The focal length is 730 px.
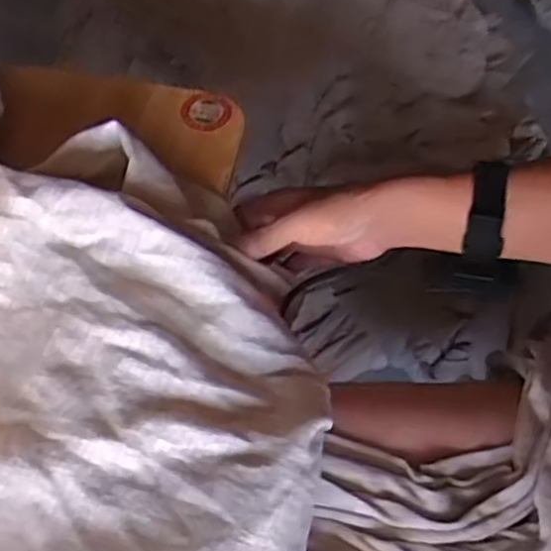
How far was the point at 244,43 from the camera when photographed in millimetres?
934

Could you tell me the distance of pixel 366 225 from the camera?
19.53 inches

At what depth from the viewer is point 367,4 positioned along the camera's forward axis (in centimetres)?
91.9

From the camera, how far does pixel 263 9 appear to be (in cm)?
91.2

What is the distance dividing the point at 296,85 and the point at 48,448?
0.613 meters

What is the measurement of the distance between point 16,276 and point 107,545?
7.15 inches

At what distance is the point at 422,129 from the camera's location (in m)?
0.947

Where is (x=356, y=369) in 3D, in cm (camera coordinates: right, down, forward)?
(10.2, 11.7, 92.5)

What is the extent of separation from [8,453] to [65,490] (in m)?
0.039

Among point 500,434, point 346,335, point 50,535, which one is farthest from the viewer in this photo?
point 346,335

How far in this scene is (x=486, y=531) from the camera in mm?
440

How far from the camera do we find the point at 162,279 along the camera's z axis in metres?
0.469

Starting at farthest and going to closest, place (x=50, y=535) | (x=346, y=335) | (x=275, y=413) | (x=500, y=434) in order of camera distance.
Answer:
(x=346, y=335), (x=500, y=434), (x=275, y=413), (x=50, y=535)

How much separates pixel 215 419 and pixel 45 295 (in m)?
0.137

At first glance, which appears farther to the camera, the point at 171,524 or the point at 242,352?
the point at 242,352

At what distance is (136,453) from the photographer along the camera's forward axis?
0.404m

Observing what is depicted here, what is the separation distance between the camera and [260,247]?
20.11 inches

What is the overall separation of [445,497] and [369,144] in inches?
22.39

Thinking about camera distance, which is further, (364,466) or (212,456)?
(364,466)

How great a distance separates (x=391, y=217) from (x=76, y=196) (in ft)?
0.686

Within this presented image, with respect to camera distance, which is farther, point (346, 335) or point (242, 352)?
point (346, 335)

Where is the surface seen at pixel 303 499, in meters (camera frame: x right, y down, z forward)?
(0.016, 0.123, 0.410)

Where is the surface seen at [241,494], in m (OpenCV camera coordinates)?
(-0.018, 0.116, 0.397)
